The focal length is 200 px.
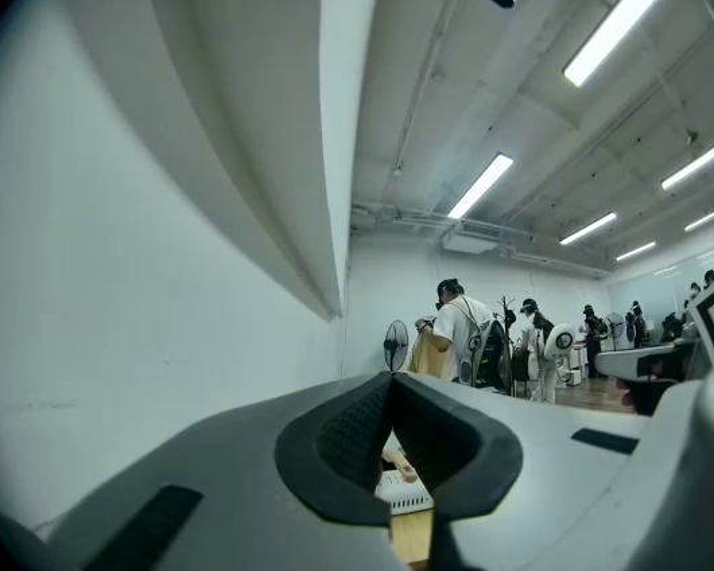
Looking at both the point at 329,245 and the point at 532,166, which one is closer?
the point at 329,245

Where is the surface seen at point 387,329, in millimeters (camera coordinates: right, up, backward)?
(487, -722, -3270)

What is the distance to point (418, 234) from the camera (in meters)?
3.669

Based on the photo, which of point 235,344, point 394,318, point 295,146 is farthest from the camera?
point 394,318

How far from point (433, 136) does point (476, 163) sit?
74.1 cm

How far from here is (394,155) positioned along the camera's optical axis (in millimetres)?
1982

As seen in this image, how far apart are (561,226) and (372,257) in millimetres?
4295

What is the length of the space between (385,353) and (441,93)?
3203 millimetres

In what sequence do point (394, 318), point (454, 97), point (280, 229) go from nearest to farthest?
1. point (280, 229)
2. point (454, 97)
3. point (394, 318)

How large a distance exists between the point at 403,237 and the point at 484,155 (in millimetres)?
1989

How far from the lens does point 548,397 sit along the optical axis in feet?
4.919

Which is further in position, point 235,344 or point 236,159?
point 235,344

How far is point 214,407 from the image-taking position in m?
0.294

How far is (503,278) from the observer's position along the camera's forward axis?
11.593 feet

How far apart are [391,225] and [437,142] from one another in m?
1.926

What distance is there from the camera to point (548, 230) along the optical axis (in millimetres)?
3305

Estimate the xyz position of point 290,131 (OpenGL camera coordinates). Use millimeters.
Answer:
(-110, 238, -267)

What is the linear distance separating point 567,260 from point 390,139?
4782 millimetres

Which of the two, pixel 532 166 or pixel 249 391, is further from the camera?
pixel 532 166

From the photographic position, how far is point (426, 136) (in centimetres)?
180.0

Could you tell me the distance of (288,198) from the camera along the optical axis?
441 millimetres

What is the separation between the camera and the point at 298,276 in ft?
2.836

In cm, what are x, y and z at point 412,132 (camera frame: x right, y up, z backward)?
(55.1, 162.0, -177.5)
